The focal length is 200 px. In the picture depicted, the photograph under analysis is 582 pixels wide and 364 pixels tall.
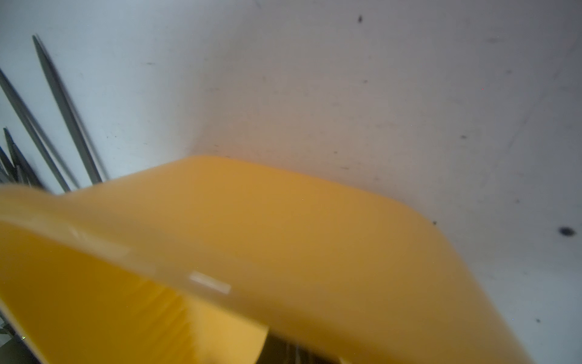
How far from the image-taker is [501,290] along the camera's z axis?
84mm

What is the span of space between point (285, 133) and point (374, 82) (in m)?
0.037

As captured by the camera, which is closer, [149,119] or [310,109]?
[310,109]

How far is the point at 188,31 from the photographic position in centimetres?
8.2

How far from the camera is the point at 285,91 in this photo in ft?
0.261

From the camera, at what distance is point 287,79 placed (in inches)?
3.06

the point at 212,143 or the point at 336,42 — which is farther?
the point at 212,143

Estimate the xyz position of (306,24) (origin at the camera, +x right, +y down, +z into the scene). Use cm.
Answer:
(0.5, -5.0, 6.9)

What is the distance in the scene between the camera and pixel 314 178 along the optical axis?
89mm

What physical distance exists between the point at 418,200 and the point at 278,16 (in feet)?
0.269

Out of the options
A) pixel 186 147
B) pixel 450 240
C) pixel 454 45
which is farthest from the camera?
pixel 186 147

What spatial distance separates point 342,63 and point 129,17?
9.3 centimetres

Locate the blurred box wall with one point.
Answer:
(283, 236)

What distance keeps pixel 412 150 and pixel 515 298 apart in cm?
7.4

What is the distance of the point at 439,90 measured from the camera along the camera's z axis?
0.216 feet

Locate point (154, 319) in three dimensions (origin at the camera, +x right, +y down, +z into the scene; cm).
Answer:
(-8.4, 7.8, 12.4)

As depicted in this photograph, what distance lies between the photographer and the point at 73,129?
11.9 centimetres

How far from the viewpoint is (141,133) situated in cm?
10.9
